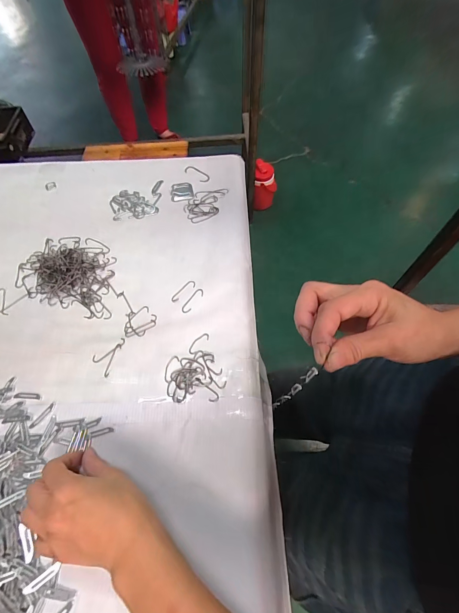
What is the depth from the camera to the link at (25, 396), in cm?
36.0
